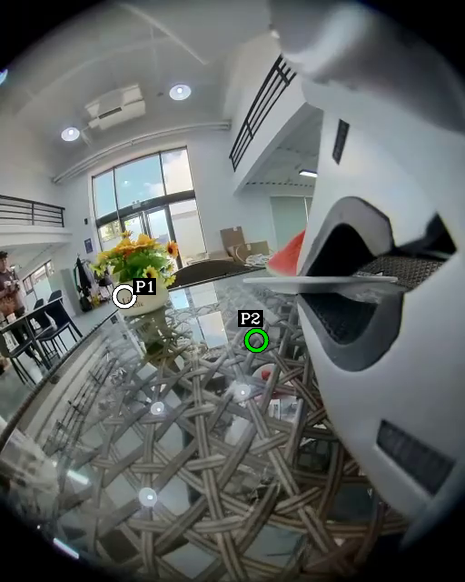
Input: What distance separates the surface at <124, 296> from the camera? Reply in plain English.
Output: It's roughly 0.25 meters from the lens.
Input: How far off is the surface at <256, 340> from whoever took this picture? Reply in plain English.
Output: Roughly 0.16 meters from the viewpoint.
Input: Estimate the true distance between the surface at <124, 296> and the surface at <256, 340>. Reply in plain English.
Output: Around 0.28 meters, point to point.
